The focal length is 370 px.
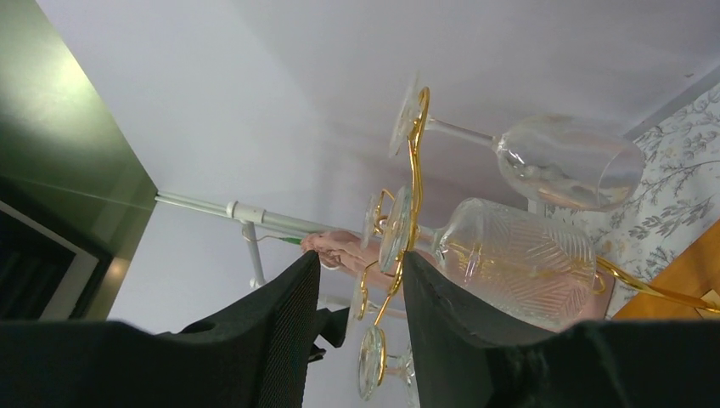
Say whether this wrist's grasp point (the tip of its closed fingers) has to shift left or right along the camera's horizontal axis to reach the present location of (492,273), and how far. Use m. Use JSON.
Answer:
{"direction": "right", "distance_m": 0.080}

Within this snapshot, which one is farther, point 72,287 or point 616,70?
point 72,287

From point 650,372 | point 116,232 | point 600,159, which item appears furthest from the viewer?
point 116,232

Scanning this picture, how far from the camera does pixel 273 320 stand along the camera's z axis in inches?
3.04

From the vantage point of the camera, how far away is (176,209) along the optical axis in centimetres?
112.5

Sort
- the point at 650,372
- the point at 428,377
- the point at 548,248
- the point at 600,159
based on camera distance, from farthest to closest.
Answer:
the point at 600,159
the point at 548,248
the point at 428,377
the point at 650,372

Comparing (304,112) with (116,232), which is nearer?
(304,112)

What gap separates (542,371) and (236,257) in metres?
1.138

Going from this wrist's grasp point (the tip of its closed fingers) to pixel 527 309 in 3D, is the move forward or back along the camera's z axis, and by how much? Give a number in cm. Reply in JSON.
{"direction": "forward", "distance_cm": 8.2}

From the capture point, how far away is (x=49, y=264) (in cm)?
215.9

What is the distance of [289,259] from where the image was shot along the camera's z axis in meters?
1.111

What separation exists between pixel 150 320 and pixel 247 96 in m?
0.722

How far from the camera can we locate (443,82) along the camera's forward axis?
1.764 ft

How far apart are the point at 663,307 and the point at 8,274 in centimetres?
276.5

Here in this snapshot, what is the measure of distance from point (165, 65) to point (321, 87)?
0.924ft

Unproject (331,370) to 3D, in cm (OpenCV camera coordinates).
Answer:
(-8.9, 45.1, 101.9)

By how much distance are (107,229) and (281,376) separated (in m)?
2.590

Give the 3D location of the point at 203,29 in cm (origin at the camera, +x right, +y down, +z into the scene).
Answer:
(-24.0, -26.8, 54.5)

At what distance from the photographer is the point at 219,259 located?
1087 millimetres

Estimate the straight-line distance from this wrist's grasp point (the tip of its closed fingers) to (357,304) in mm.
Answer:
258

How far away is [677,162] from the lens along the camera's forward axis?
434 mm

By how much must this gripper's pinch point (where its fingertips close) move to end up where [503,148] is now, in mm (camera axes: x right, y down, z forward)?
(107, -64, 128)

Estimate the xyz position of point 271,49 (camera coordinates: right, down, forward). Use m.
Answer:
(-0.138, -0.238, 0.549)

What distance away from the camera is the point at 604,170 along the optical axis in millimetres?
259

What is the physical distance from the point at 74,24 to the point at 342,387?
0.988 m

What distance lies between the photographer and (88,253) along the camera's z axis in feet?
7.648

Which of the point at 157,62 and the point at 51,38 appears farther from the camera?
the point at 51,38
